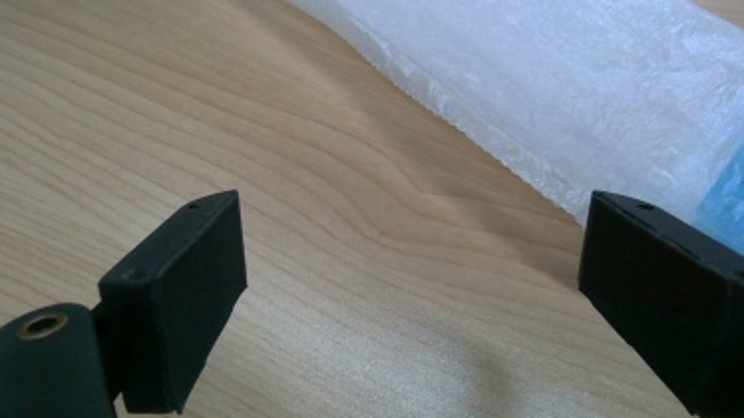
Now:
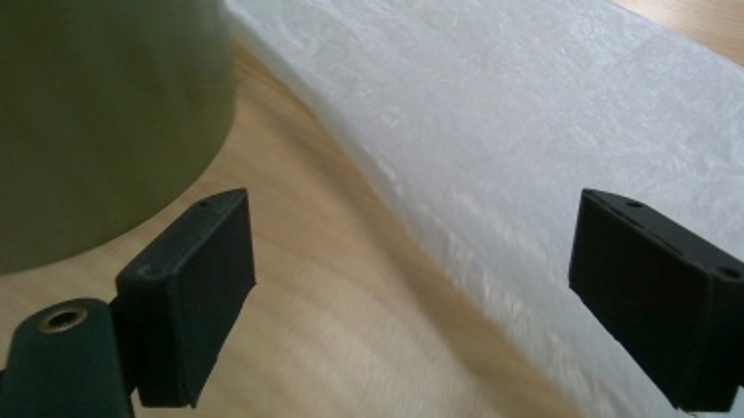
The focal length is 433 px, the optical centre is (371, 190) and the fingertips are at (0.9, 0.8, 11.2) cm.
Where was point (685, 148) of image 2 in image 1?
[631, 52]
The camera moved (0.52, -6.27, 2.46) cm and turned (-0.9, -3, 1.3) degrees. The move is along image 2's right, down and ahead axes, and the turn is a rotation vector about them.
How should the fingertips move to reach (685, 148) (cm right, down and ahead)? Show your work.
Same point in image 1: (631, 52)
Lens distortion: small
Corrected for the turn = (631, 52) rotated by (0.9, 3, -1.3) degrees = (661, 33)
Disparity in y = 33 - 148 = -115 px
Pixels from centre = 33 - 190 = -157 px
Depth = (focal length × move down - pixels from centre × move ahead) / disparity = (433 × (-6.27) - (-157) × 2.46) / (-115) = (-2714.91 - (-386.22)) / (-115) = -2328.69 / (-115) = 20.2 cm
Right of the camera ≈ 14.8 cm
Down from the camera ≈ -2.0 cm
From the fingertips = (right, down, depth) - fingertips = (14.8, -2.0, 20.2) - (0.9, 0.8, 11.2) = (13.9, -2.8, 9.0) cm
Is that point where the fingertips would close? no
